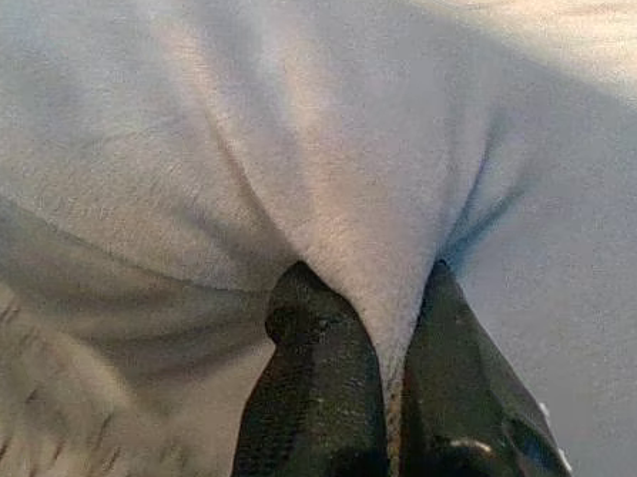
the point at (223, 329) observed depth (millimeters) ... 110
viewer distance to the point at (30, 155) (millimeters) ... 99
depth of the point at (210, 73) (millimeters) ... 104
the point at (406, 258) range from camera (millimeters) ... 74
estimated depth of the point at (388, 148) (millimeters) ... 88
